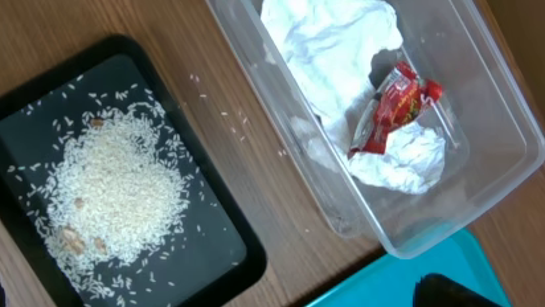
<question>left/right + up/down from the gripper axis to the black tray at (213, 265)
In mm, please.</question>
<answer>3 mm right / 238 mm down</answer>
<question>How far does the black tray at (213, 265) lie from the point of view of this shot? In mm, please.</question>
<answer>about 441 mm</answer>
